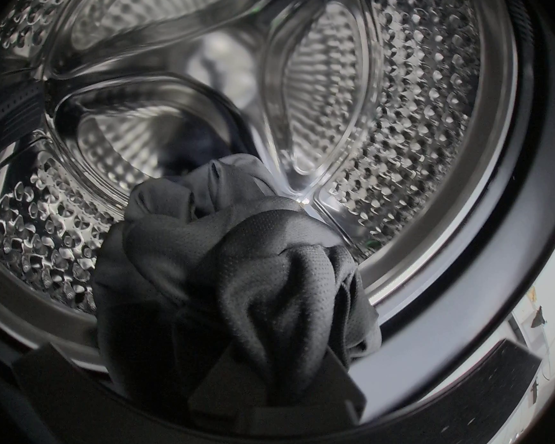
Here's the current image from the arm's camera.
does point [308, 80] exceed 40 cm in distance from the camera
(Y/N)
N

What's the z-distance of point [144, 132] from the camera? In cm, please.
16.1 cm

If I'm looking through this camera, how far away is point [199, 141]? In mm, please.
201 mm

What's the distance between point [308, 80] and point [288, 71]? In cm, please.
3.7 cm

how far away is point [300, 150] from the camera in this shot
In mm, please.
263 mm

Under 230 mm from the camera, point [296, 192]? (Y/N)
N

